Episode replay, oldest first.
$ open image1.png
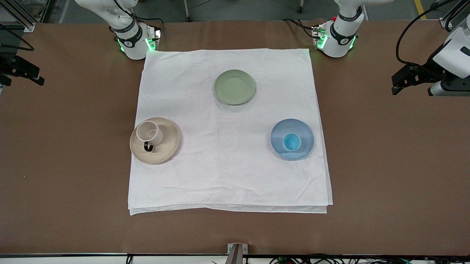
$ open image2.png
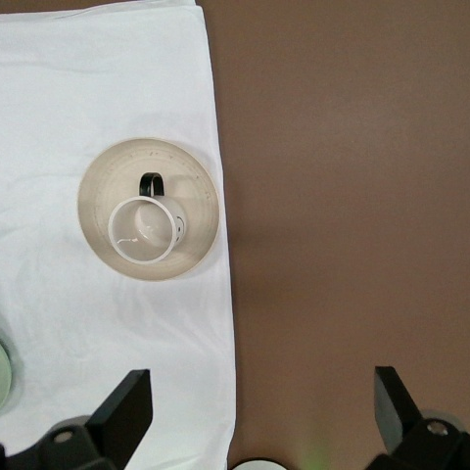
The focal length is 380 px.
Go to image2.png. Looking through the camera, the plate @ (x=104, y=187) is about 59.9 centimetres away.
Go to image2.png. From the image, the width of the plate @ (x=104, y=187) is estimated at 22.2 centimetres.
